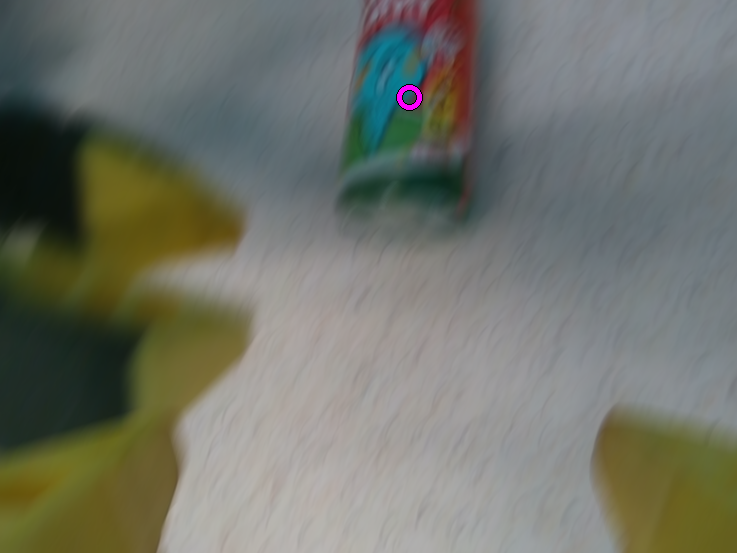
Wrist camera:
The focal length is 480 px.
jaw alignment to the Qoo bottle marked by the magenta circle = Right: 10 mm, up: 45 mm.
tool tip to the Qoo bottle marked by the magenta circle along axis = 143 mm.
